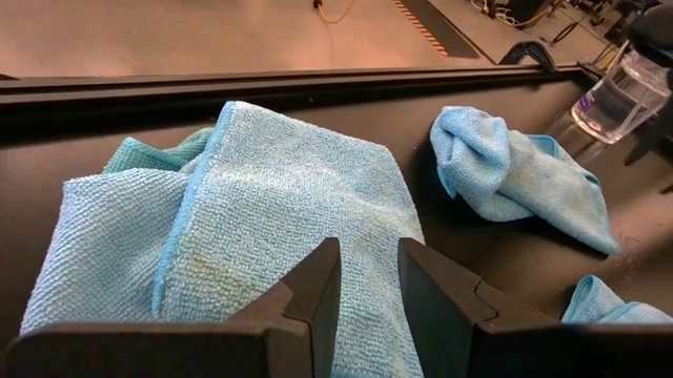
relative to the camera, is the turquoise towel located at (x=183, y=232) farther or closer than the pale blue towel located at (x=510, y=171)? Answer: closer
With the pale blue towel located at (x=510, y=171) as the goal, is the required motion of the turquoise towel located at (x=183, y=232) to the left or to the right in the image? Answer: right
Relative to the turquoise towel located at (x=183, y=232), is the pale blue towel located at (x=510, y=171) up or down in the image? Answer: up
